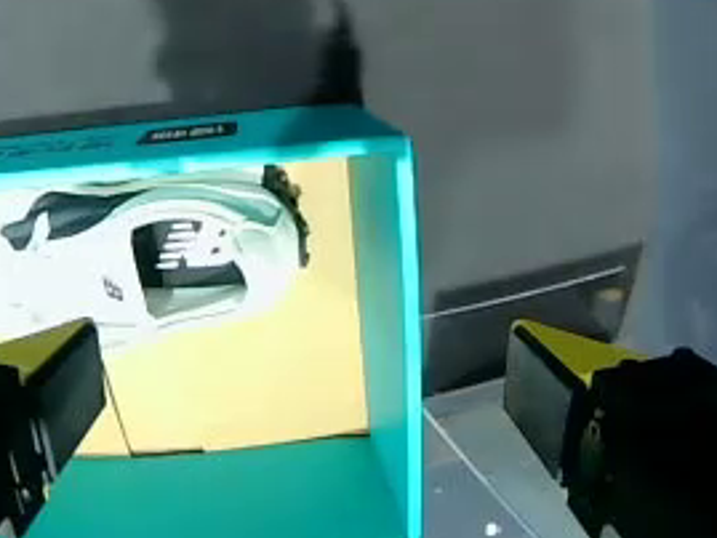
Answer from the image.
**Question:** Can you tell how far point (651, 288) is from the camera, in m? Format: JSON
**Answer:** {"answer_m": 0.523}

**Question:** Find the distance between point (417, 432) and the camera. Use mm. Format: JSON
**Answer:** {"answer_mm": 332}

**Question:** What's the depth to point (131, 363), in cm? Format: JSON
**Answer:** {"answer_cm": 42.7}

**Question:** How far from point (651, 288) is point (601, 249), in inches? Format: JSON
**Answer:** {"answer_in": 3.8}

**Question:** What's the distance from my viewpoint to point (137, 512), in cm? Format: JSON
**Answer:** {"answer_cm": 40.2}

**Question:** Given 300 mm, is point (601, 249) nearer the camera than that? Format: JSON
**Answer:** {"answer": false}

